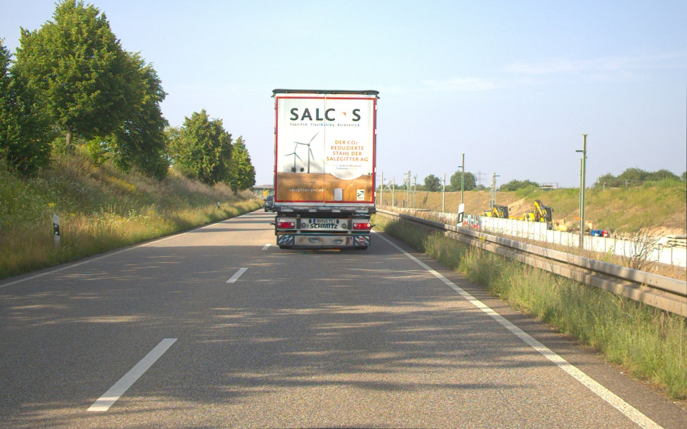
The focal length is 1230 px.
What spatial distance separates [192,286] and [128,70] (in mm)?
42109

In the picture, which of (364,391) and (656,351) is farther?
(656,351)

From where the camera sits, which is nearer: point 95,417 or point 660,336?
point 95,417

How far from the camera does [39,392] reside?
9330mm

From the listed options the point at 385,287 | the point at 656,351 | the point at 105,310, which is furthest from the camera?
the point at 385,287

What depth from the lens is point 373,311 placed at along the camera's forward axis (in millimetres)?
15847

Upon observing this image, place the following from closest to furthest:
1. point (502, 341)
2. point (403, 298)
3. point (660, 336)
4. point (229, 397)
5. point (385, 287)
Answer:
1. point (229, 397)
2. point (660, 336)
3. point (502, 341)
4. point (403, 298)
5. point (385, 287)

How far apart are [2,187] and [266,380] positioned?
29.1m

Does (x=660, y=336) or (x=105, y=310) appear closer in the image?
(x=660, y=336)

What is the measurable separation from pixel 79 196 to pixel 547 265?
32.0 metres

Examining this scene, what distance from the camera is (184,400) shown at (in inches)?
354

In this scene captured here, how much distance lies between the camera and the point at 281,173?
2904cm

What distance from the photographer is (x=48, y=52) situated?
59.3 metres

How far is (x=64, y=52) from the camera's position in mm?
59104

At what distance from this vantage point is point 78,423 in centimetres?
809

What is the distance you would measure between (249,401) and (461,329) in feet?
17.7

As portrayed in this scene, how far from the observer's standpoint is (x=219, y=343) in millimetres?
12305

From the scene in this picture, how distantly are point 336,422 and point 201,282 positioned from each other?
40.9ft

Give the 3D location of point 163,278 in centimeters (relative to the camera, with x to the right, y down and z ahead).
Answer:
(-312, 119, 2154)

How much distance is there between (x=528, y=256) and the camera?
1965cm

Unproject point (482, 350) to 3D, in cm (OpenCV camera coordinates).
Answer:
(137, 136, 1194)

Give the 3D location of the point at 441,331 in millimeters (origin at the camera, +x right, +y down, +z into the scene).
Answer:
(1114, 1342, 13584)

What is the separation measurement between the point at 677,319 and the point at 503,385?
236 centimetres
